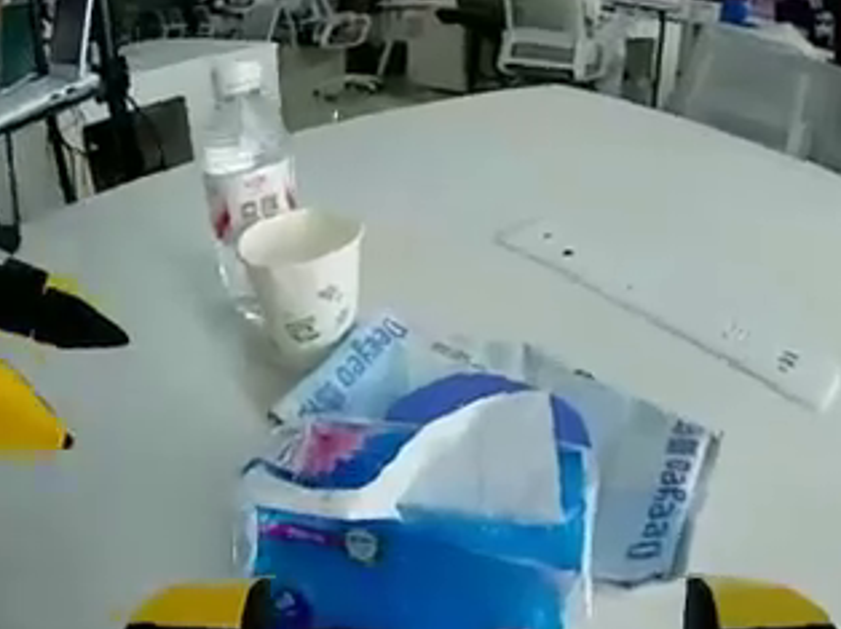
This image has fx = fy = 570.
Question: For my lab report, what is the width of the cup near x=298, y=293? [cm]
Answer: Roughly 5.9 centimetres.

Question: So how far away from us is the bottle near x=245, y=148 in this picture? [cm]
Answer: 31.4 centimetres or so.

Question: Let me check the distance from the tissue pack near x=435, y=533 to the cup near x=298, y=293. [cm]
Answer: It comes to 16.8 centimetres.

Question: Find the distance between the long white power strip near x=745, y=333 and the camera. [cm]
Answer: Somewhere near 38.3 centimetres.

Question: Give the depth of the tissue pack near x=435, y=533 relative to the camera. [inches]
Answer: Approximately 7.4 inches.

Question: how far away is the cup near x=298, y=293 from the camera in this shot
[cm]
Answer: The cup near x=298, y=293 sits about 30.4 centimetres away.

